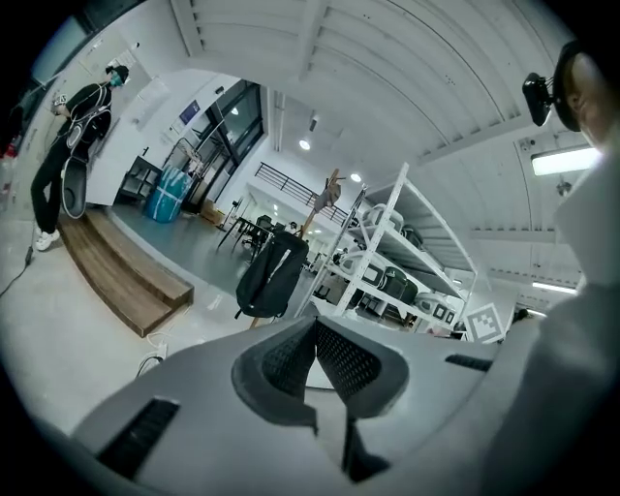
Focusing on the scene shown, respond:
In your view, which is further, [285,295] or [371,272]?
[371,272]

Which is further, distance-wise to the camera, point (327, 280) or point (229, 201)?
point (229, 201)

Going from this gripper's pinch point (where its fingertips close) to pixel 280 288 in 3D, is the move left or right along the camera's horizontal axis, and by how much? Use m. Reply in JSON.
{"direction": "left", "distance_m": 0.193}

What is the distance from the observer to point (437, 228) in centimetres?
118.7

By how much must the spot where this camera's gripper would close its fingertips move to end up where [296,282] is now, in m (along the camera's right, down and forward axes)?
(-0.103, 0.178, 0.787)

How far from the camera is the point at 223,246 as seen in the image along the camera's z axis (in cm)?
275.6

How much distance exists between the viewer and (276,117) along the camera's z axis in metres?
4.37

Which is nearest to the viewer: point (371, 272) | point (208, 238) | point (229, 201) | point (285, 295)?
point (285, 295)

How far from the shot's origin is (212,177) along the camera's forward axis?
4.02 m

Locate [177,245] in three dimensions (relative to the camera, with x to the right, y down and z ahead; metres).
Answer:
(-1.713, 0.001, 1.479)

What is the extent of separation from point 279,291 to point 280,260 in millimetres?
211

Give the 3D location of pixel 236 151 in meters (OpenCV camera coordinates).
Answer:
(-2.691, -3.367, 4.366)

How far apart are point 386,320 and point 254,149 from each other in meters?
7.85

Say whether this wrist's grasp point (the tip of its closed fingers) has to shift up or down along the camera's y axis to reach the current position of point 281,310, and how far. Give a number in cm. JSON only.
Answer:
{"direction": "down", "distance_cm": 36.0}

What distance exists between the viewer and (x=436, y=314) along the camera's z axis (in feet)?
3.82

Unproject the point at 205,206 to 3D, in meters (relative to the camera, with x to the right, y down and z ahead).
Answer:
(-3.596, -1.313, 4.233)

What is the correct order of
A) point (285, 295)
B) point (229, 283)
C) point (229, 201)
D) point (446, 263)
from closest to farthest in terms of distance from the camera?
point (285, 295) < point (229, 283) < point (446, 263) < point (229, 201)

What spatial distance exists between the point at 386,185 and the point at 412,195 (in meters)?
0.24

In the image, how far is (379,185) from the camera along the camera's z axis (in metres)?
1.24

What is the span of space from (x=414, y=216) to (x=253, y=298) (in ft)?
5.15

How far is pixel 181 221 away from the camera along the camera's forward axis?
244.6 centimetres

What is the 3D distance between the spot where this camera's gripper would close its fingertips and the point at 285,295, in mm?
812

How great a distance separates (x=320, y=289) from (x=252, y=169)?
587.9 cm

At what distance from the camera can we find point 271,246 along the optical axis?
91.1cm

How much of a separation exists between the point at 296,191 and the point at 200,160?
446.7 centimetres

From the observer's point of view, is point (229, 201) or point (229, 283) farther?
point (229, 201)

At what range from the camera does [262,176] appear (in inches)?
249.90
